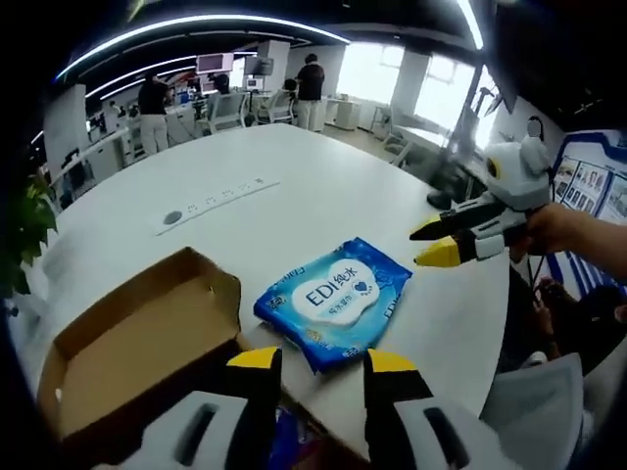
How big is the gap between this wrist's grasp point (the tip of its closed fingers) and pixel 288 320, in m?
0.075

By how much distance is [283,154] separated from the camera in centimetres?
58.0

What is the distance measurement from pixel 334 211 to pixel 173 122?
2690 mm

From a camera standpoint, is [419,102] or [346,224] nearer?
[346,224]

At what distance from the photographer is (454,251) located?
5.84 inches

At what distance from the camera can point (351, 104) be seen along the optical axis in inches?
130.79

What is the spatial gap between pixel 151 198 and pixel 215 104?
204.5 cm

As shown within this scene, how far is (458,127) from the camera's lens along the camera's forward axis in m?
0.584

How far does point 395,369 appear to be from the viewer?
0.280 feet

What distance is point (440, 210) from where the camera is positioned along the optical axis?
1.630 ft

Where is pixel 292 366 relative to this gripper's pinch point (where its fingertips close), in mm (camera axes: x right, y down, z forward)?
(-30, 68, 71)

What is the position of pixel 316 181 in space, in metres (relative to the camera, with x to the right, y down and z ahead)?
(-0.016, -0.177, 0.477)

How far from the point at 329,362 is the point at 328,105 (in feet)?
14.522

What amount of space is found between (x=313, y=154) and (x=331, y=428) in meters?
0.677

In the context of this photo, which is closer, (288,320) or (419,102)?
(288,320)

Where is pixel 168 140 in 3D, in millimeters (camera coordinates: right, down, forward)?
(-1907, -1403, 1694)

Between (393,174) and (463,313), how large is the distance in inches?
19.06

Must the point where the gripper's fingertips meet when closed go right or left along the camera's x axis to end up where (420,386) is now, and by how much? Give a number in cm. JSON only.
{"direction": "right", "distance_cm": 4.4}

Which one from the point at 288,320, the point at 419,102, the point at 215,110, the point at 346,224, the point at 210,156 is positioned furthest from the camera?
the point at 419,102

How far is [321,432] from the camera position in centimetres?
12.6

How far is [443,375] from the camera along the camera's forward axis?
0.200 metres

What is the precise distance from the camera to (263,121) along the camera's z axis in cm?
238.2

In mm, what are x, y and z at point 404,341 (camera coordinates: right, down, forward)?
(102, 110, 232)

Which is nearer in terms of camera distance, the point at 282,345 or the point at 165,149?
the point at 282,345

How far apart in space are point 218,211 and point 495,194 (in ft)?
1.433

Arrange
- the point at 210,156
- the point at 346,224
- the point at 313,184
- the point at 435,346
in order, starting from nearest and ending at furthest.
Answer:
the point at 435,346 → the point at 346,224 → the point at 313,184 → the point at 210,156

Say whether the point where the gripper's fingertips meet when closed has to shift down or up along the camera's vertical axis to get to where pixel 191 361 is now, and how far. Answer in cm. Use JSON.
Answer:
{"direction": "down", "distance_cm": 2.2}
